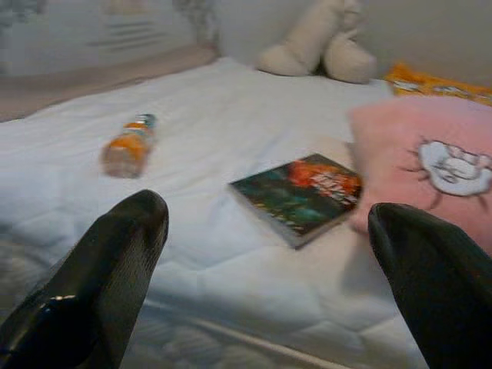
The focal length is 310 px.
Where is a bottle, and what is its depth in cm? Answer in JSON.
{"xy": [124, 157], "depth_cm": 46.2}
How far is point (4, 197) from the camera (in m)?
0.445
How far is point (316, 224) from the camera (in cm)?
39.3
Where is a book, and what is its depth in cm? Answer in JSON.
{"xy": [306, 195], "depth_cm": 44.4}
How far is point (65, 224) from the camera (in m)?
0.419
